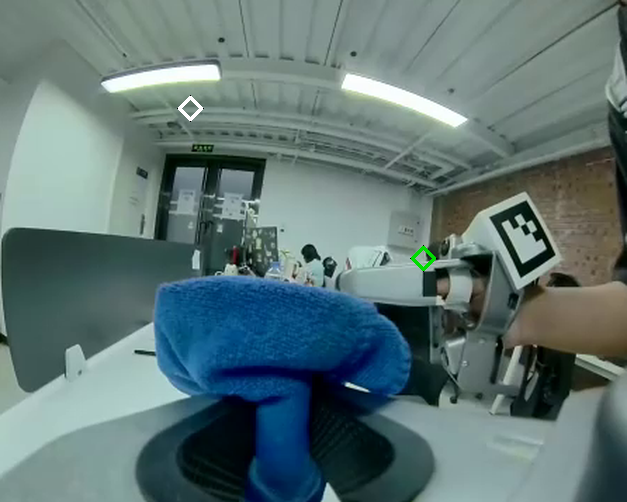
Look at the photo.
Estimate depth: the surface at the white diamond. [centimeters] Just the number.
229
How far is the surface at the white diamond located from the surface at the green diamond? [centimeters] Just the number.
450
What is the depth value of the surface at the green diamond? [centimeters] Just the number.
403
